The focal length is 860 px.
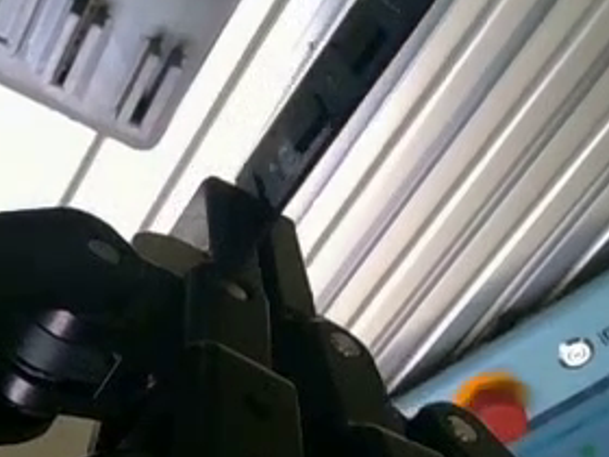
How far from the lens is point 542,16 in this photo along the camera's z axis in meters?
0.394

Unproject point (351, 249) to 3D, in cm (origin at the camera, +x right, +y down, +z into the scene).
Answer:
(2.2, 1.1, 43.1)

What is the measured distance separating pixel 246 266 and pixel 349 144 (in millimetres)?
282

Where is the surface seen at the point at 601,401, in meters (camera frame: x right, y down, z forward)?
(0.150, 0.089, 0.453)

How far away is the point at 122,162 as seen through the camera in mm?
395

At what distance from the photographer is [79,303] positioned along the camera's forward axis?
0.099m

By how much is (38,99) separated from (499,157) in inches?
8.44

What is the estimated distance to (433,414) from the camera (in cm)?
11.5

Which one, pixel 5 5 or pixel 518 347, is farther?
pixel 518 347

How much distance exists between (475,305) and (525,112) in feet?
0.338

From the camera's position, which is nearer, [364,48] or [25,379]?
[25,379]

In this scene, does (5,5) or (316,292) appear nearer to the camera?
(5,5)

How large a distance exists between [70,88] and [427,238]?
188 millimetres

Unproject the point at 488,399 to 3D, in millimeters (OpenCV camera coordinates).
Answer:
(88, 83, 423)

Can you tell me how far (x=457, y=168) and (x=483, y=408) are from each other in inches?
4.51

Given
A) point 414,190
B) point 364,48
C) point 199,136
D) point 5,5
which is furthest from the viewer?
point 414,190

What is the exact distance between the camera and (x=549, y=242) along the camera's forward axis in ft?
1.456

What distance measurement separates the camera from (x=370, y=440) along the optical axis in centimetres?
9.7

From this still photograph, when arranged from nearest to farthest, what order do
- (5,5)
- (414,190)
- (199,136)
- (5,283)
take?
(5,283)
(5,5)
(199,136)
(414,190)

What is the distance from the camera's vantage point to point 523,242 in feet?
1.447

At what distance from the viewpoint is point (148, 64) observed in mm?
348

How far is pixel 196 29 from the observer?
0.365 metres
